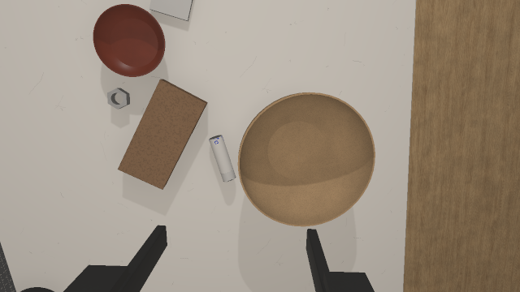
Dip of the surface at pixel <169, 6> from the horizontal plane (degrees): 0°
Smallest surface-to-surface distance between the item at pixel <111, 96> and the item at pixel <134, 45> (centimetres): 2.3 centimeters
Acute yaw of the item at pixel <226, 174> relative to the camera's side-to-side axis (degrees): 74°
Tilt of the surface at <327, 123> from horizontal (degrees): 37°
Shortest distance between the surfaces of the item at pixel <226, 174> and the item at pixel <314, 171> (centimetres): 3.1 centimeters
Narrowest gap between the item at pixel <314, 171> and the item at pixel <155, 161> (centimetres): 7.1 centimeters
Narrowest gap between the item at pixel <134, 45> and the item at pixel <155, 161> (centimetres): 1.4 centimeters
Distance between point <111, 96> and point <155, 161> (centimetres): 10.9 centimeters
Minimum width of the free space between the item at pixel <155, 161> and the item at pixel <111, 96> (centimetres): 2.8 centimeters
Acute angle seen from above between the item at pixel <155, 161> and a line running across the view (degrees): 61°
